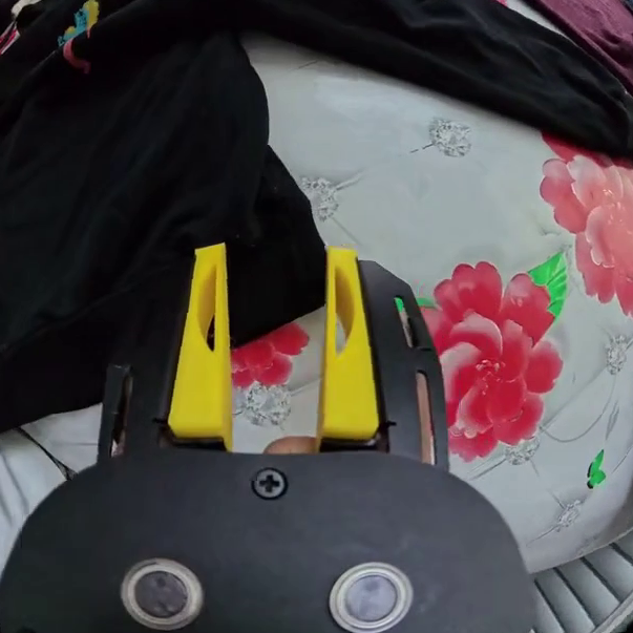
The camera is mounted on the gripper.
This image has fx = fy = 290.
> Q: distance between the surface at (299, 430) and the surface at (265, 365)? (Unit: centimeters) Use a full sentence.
The surface at (299, 430) and the surface at (265, 365) sit about 4.8 cm from each other.
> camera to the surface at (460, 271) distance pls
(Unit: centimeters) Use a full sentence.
Relative to the camera, the surface at (460, 271) sits at a depth of 18.8 cm.
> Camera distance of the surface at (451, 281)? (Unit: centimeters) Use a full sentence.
The camera is separated from the surface at (451, 281) by 18.8 cm.
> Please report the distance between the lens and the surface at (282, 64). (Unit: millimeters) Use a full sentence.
From the lens, the surface at (282, 64) is about 183 mm away.
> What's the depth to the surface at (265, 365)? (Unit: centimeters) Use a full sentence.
The surface at (265, 365) has a depth from the camera of 18.9 cm.
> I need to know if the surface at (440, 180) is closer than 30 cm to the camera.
Yes.
